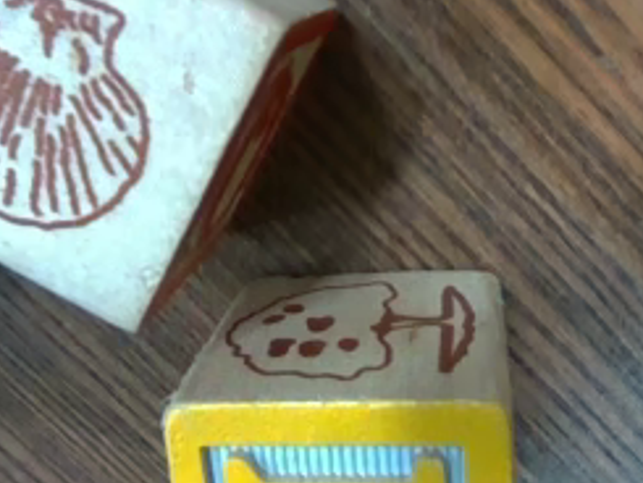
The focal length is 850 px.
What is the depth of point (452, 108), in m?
0.09
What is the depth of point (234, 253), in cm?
10.0
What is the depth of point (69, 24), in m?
0.06
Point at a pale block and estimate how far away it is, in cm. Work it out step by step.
Pixel: (337, 416)
Endpoints: (171, 477), (513, 477)
Span in pixels = 513 - 171 = 342 px
Real span ≈ 2.9 cm
Depth = focal length * real span / span in pixels = 850 * 2.9 / 342 = 7.2 cm
